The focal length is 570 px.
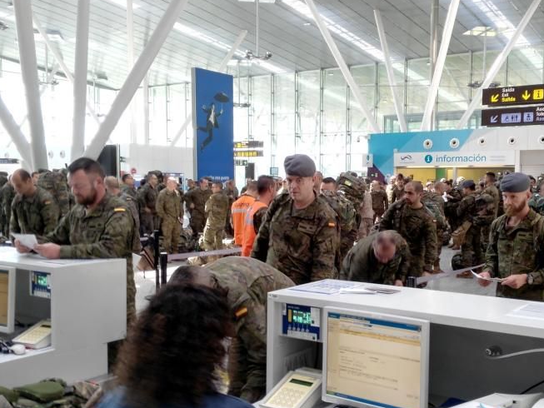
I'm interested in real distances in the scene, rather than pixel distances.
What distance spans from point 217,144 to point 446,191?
6.19m

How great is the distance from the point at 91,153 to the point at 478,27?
13.3m

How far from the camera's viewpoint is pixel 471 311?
190 centimetres

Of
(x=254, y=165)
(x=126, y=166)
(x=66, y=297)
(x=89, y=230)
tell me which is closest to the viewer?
(x=66, y=297)

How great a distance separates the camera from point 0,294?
3235 millimetres

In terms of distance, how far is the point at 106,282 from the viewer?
3.39 m

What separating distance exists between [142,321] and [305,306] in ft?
3.33

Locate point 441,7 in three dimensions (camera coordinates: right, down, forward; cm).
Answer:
(485, -562, 1618)

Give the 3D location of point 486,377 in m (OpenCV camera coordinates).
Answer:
(0.82, 0.66, 2.11)

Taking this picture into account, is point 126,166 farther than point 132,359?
Yes

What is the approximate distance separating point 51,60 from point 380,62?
14315 mm

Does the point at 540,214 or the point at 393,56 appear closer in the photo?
the point at 540,214

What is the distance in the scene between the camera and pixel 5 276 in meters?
3.21

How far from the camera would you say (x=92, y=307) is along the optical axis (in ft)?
10.8

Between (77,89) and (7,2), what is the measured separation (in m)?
12.0

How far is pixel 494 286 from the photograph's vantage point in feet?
22.3

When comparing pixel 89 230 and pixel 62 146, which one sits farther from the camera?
pixel 62 146

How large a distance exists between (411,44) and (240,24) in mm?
6014

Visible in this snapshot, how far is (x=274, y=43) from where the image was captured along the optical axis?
20.5 meters

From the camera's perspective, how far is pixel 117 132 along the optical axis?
25.2m

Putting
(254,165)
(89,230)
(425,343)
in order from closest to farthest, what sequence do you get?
(425,343)
(89,230)
(254,165)

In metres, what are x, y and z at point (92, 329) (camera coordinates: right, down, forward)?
(-1.01, 0.71, 3.31)

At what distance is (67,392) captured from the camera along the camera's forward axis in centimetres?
206
